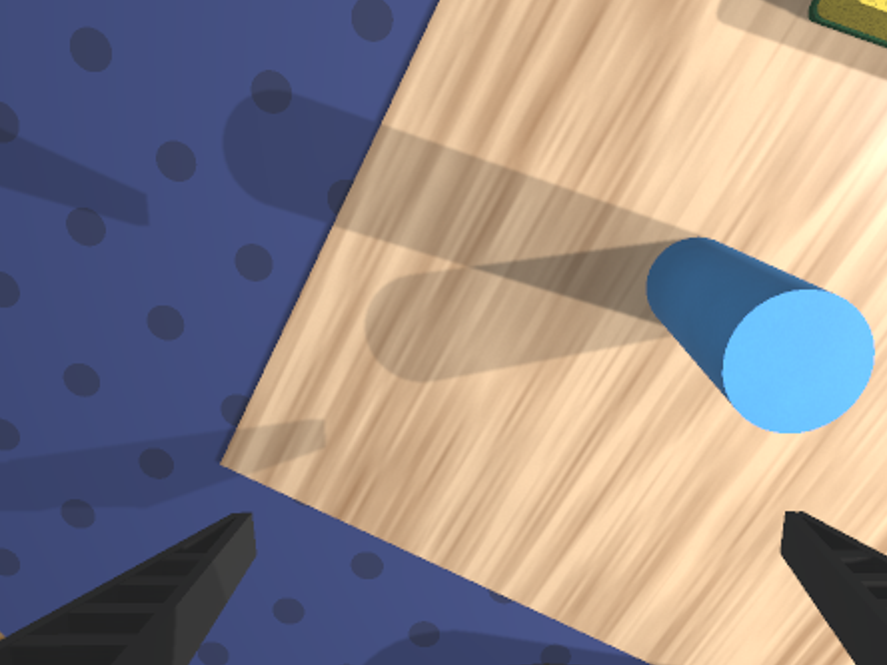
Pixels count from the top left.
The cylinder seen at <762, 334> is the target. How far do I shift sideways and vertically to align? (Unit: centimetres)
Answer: Adjust 5.4 cm right and 3.6 cm up.
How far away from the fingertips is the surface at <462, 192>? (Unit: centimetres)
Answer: 12.8 cm, roughly.
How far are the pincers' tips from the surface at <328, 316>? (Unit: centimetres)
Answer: The fingertips are 13.1 cm from the surface at <328, 316>.
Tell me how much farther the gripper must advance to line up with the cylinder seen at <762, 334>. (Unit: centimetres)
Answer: Approximately 2.1 cm.
